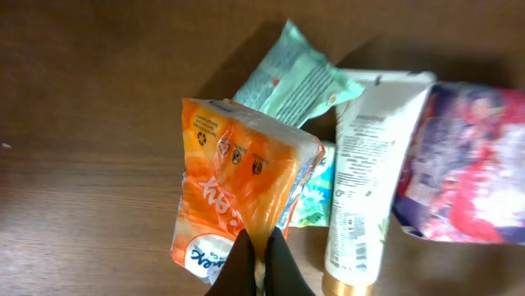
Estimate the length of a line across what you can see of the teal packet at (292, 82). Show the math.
Actual size ≈ 6.7 cm
Edge pixels: (262, 60), (328, 108)
Size in the image = √((328 − 262)² + (108 − 60)²) = 82 px
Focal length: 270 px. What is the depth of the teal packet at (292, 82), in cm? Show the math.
Depth = focal length × actual size / size in the image = 270 × 6.7 / 82 = 22.1 cm
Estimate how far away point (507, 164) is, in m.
0.21
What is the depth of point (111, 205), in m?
0.25
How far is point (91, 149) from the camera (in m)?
0.24
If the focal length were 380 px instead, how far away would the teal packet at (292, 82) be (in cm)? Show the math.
Depth = focal length × actual size / size in the image = 380 × 6.7 / 82 = 31.0 cm
